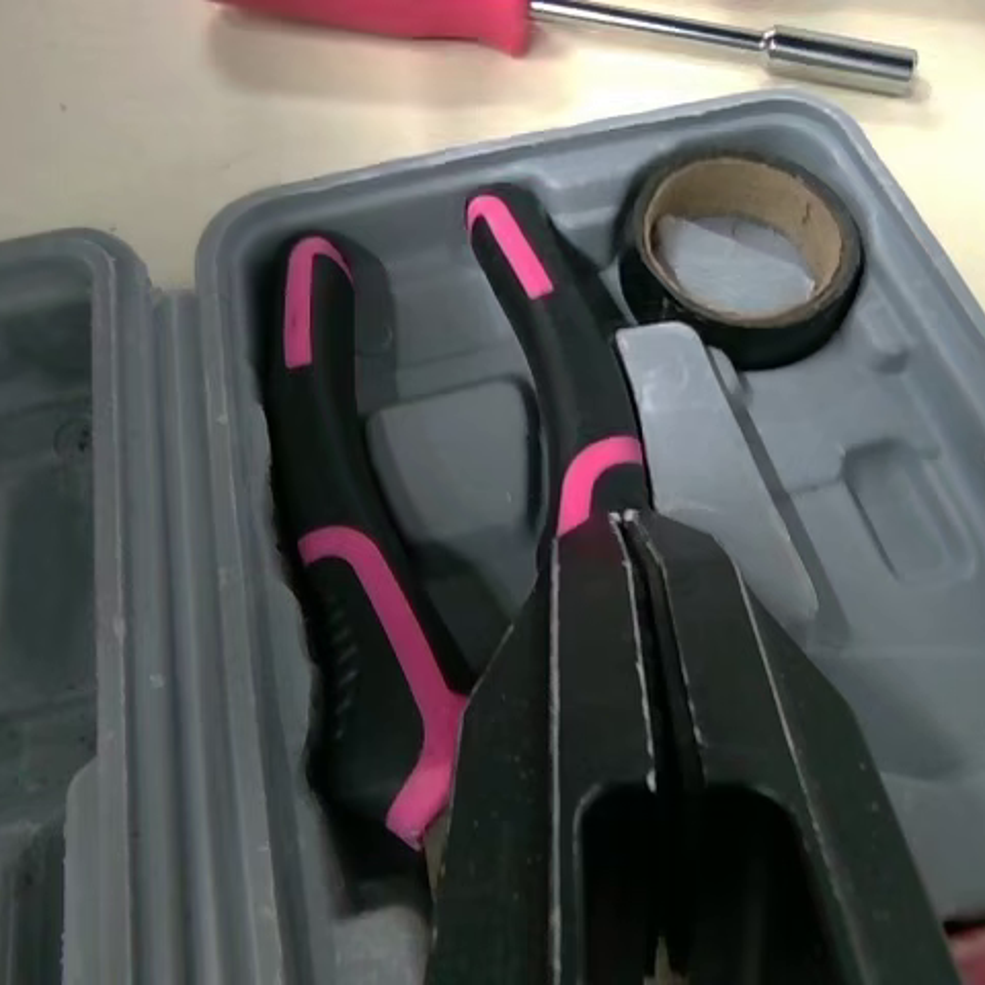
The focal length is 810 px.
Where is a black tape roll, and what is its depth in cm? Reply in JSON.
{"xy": [764, 189], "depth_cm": 14.4}
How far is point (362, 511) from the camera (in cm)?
11.4
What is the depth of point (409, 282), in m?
0.14
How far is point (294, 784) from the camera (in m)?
0.10
